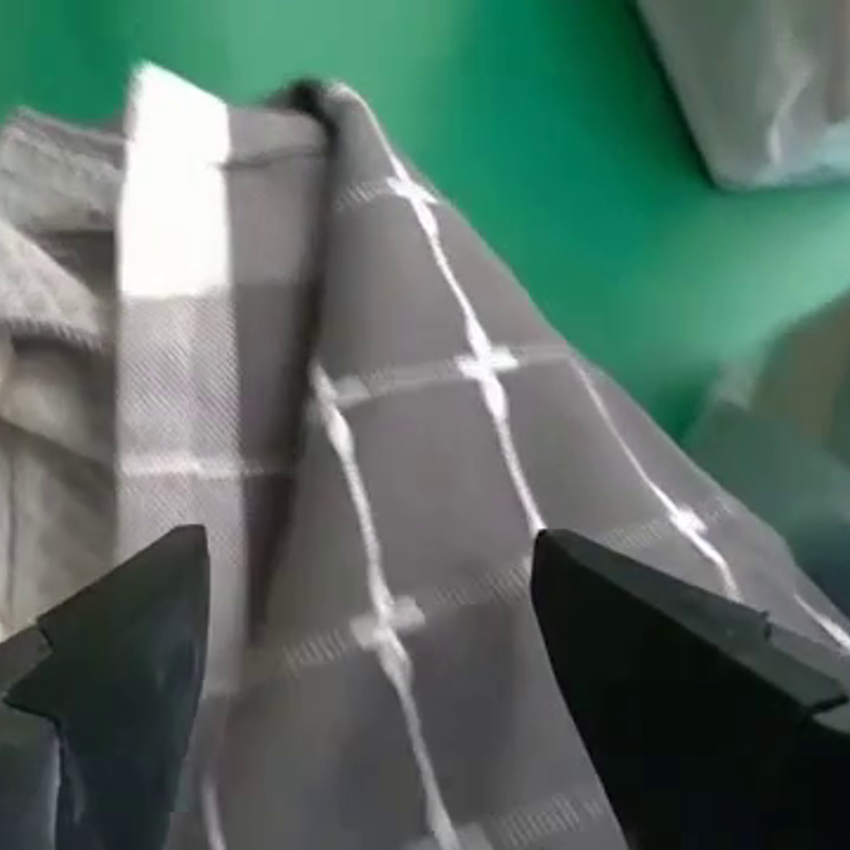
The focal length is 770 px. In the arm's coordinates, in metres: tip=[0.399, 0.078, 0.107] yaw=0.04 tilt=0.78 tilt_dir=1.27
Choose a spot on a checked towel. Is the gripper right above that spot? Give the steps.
Checked towel: pixel (421, 589)
Where the gripper would land: (359, 569)
Error right in the picture ≈ 0.009 m
Error up in the picture ≈ -0.003 m
Picture right, in the arm's axes = (cos(yaw), sin(yaw)) = (cos(0.04), sin(0.04)) = (0.999, 0.040)
Picture up, in the arm's axes = (-sin(yaw), cos(yaw)) = (-0.040, 0.999)
Move = error right × picture right + error up × picture up = 0.009 × (0.999, 0.040) + (-0.003) × (-0.040, 0.999) = (0.009, -0.003) m
Target = tip + move = (0.399, 0.078) + (0.009, -0.003) = (0.408, 0.075) m
Distance to move = √(0.009² + (-0.003)²) = 0.009 m
Lined up (within 0.02 m)? 0.009 < 0.02, so yes
